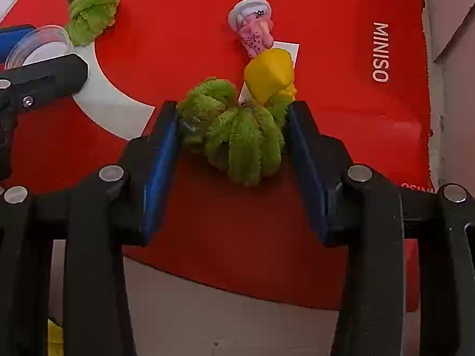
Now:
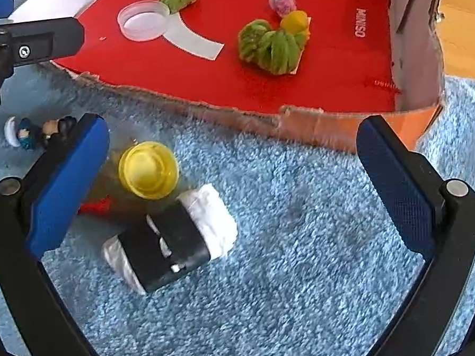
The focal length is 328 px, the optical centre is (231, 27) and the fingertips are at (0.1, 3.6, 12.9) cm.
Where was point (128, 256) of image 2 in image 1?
out of view
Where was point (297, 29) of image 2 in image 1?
[273, 90]
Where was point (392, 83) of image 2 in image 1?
[428, 179]
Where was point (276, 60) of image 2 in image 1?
[238, 170]
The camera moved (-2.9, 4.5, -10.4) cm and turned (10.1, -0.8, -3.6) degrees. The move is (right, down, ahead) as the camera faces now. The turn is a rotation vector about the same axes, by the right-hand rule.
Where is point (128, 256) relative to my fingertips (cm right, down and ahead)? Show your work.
Match in image 1: out of view, so can't triangulate
Depth ≈ 11.5 cm
Right of the camera ≈ -4.6 cm
Down from the camera ≈ 10.2 cm
Offset = (right, down, depth) - fingertips = (-4.6, 10.2, 11.5) - (0.1, 3.6, 12.9) = (-4.7, 6.6, -1.4) cm
Would the fingertips close on that exact spot? no
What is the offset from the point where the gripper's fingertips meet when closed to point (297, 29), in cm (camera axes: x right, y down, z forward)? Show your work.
Match in image 1: (273, 90)
Lens distortion: small
Corrected for the turn = (273, 90) rotated by (-10.1, 0.8, 3.6) degrees = (274, 156)
Shift in y = 156 - 29 = 127 px
Pixels from centre = 156 - 27 = 129 px
Depth = (focal length × move down - pixels from centre × move ahead) / shift = (328 × 4.5 - 129 × (-10.4)) / 127 = (1476 - (-1341.6)) / 127 = 2817.6 / 127 = 22.2 cm
Right of the camera = (x - centre x) × depth / focal length = (297 - 231) × 22.2 / 328 = 4.5 cm
Down from the camera = (y - centre y) × depth / focal length = (29 - 27) × 22.2 / 328 = 0.1 cm
Offset = (right, down, depth) - fingertips = (4.5, 0.1, 22.2) - (0.1, 3.6, 12.9) = (4.4, -3.5, 9.3) cm
Would the fingertips close on that exact spot? no
